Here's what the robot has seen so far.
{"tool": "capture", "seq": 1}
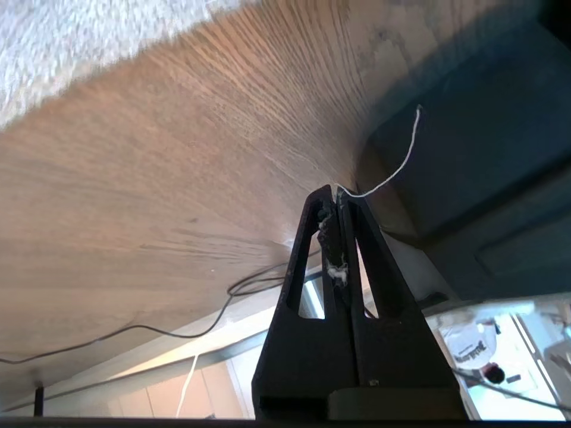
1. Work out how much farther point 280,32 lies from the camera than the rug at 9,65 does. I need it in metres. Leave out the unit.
0.068
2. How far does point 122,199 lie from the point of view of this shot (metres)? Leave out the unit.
0.424
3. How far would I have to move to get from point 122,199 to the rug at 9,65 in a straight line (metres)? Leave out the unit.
0.213
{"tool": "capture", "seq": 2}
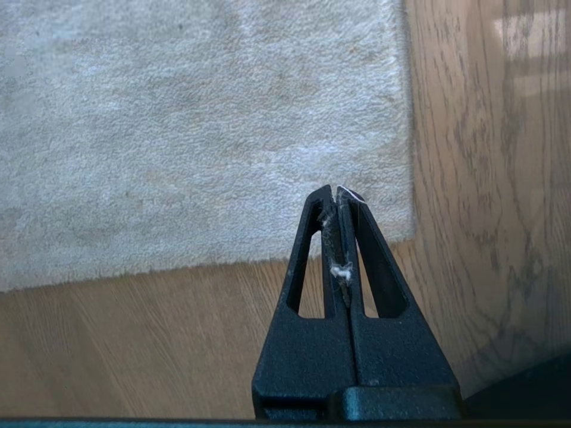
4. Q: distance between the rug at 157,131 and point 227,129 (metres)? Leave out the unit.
0.083
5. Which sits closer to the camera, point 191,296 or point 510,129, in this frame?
point 510,129
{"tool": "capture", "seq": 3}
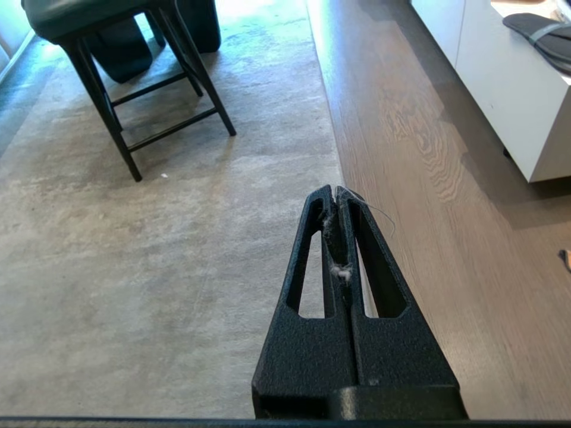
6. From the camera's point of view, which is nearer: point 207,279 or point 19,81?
point 207,279
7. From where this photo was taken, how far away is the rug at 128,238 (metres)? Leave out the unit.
1.302
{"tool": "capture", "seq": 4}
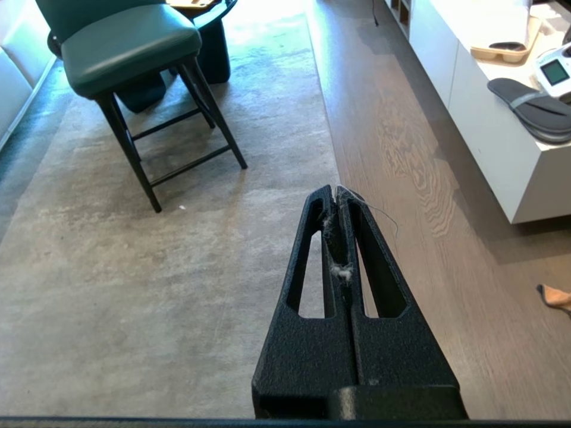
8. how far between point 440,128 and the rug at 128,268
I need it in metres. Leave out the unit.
1.362
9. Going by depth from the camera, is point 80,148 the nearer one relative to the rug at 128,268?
no
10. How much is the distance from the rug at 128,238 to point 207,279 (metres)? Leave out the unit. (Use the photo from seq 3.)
0.356
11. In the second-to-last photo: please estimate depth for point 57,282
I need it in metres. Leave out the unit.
1.238
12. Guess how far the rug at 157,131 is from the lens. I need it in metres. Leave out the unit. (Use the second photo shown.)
0.452
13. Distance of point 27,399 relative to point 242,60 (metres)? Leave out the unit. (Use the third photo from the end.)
0.682
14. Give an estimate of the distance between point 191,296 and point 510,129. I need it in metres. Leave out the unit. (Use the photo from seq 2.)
0.442
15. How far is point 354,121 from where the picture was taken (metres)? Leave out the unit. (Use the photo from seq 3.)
1.456
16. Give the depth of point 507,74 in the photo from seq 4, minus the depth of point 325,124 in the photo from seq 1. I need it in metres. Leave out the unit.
0.672
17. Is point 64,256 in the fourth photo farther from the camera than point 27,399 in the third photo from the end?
yes
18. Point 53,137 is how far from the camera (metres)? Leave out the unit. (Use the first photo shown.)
0.303
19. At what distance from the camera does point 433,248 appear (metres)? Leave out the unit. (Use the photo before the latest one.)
1.054
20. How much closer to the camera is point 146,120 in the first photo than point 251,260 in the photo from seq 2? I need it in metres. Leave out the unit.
0.151
